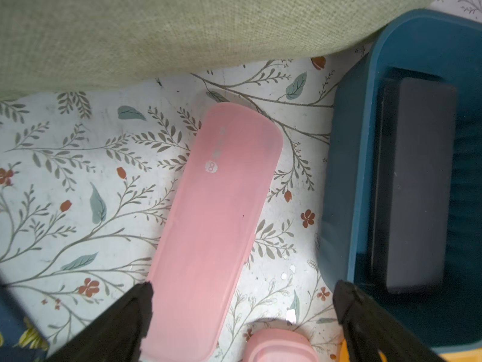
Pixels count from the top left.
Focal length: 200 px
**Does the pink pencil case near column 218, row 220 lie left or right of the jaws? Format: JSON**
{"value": "left"}

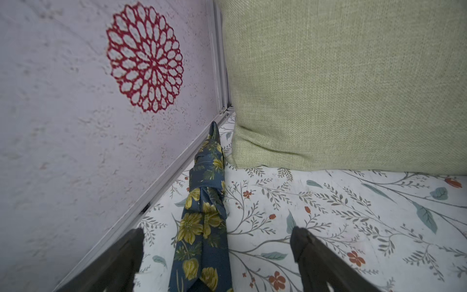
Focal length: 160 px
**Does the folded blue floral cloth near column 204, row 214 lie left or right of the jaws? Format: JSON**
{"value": "left"}

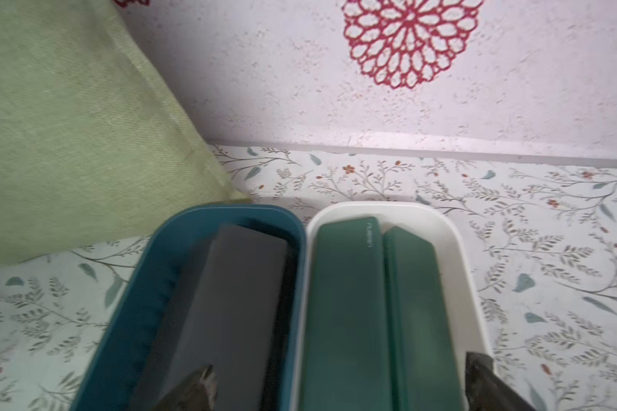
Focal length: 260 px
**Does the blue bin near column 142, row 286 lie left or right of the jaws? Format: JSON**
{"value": "left"}

